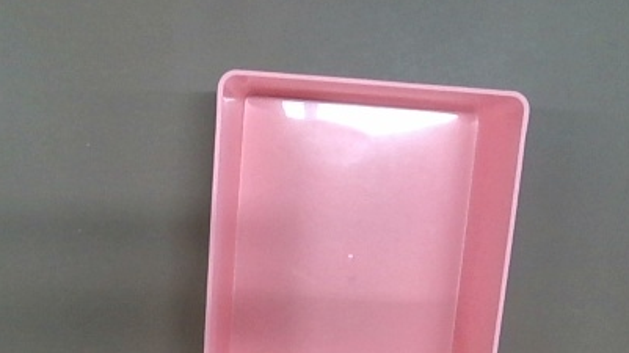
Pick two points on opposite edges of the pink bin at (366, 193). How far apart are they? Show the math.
Physical size ≈ 24.4 cm
Opposite edges: (209, 262), (503, 285)
Size in pixels = √((503 − 209)² + (285 − 262)²) = 295 px
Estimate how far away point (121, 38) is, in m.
0.56
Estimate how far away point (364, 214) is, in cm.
57.9
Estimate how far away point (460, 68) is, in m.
0.56
